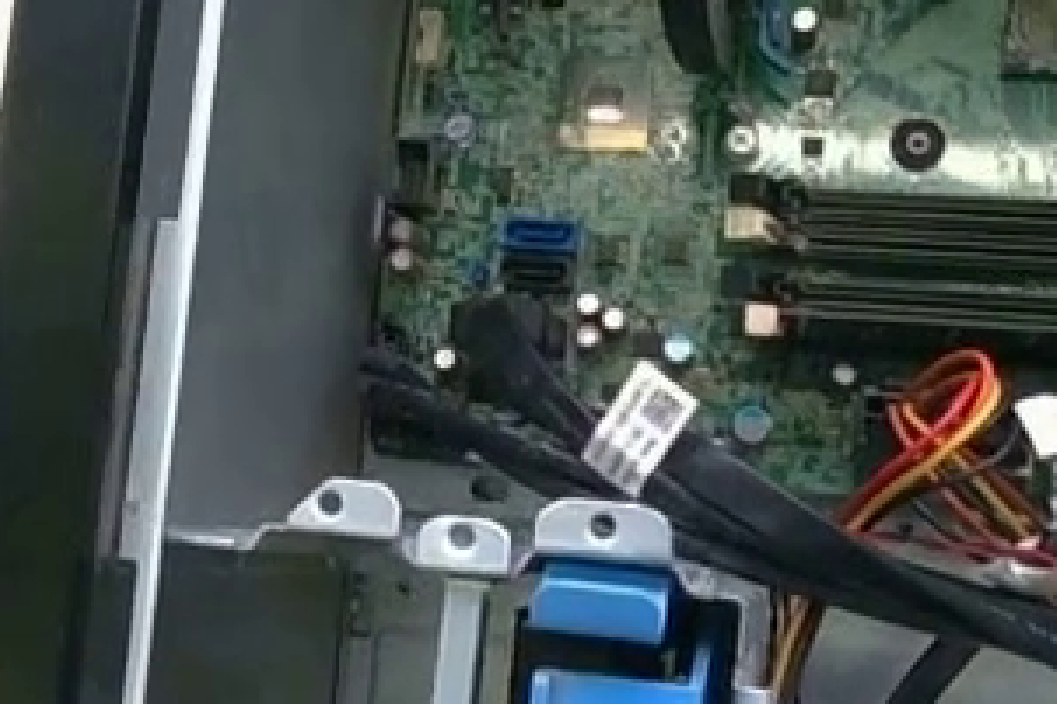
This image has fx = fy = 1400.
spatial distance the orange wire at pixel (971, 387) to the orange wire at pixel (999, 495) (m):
0.025
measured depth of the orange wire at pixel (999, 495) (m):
0.253
